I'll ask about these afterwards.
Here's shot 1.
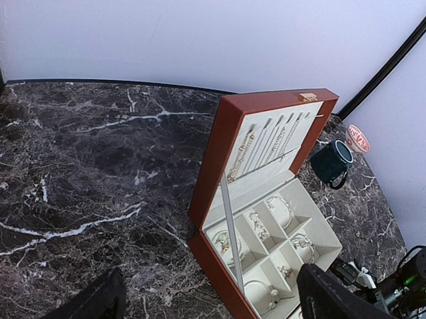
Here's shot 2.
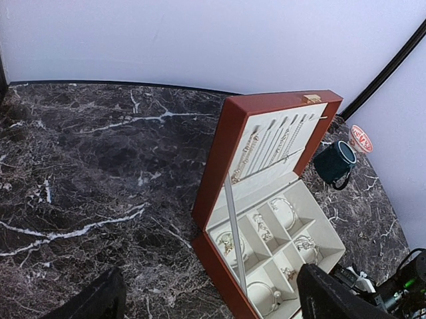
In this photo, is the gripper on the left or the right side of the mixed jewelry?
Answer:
left
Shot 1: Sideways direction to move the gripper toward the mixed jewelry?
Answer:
right
